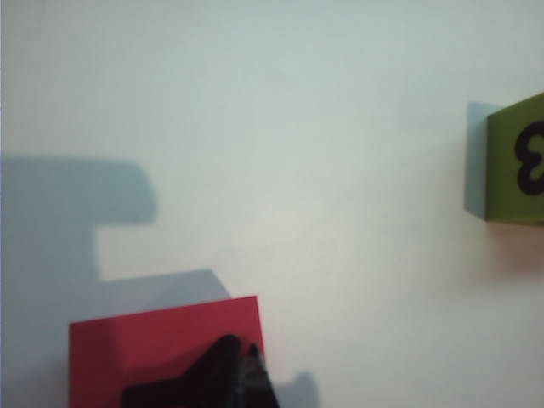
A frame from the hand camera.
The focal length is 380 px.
Relative move from jaws to the green block at (514, 178)?
Answer:
right by 11.0 cm / up by 0.8 cm / forward by 8.8 cm
How far ahead of your fingertips is the red block at (120, 352), counting only the way the gripper faces?
Answer:
0.6 cm
What left-right shift would put the TCP in line with the red block at (120, 352)?
Answer:
left by 3.3 cm
